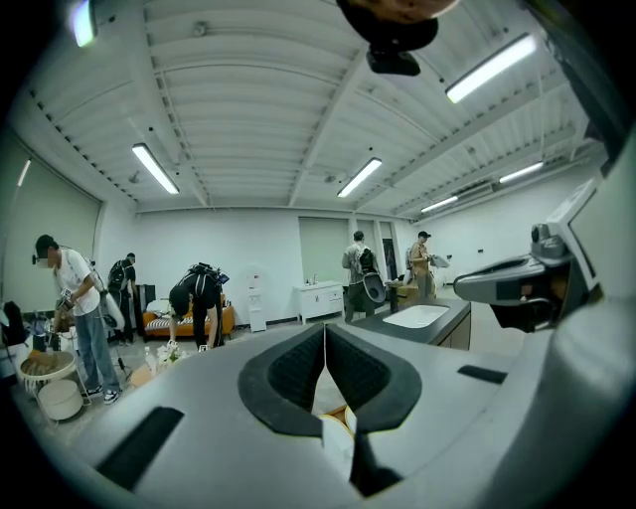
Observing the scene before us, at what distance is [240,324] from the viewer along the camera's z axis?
271.1cm

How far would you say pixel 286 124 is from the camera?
145.4 centimetres

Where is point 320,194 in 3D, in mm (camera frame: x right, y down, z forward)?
(-46, -1330, 3311)

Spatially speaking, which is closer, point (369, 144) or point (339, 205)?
point (369, 144)

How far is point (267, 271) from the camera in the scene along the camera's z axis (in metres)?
3.079

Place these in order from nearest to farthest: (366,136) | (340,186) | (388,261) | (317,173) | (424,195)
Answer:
1. (366,136)
2. (317,173)
3. (340,186)
4. (424,195)
5. (388,261)

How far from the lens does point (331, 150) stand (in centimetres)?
198.3

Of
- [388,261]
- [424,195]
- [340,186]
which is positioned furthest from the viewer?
[388,261]

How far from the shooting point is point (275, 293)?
306.4 cm

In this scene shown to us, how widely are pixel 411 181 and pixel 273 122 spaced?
297.7 centimetres

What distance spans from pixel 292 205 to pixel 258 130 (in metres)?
1.840

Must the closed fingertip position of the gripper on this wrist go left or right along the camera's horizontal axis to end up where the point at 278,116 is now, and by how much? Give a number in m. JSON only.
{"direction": "left", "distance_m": 0.504}

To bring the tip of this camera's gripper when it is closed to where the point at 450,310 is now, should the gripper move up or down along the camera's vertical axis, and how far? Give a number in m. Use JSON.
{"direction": "down", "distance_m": 0.286}

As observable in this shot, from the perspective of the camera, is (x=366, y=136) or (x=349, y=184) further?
(x=349, y=184)

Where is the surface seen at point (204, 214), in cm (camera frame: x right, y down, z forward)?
(-256.7, -82.9, 272.3)

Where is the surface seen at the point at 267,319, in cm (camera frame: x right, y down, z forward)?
(-115.4, 142.4, 291.8)

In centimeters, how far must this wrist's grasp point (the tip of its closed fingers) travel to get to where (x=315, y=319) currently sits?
325.1

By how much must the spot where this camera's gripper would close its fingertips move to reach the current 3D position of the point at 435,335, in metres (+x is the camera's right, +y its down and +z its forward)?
(0.469, 0.298, 0.387)

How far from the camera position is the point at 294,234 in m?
3.445

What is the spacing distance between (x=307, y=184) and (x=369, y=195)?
1.545 meters

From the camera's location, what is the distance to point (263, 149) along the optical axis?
1.793 m

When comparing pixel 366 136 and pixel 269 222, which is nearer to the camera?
pixel 366 136

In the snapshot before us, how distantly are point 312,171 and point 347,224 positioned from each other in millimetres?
2104

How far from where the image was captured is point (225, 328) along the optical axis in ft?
7.098

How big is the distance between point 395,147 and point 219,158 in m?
2.661

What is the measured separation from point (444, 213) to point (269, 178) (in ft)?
16.243

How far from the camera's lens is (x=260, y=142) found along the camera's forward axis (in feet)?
5.434
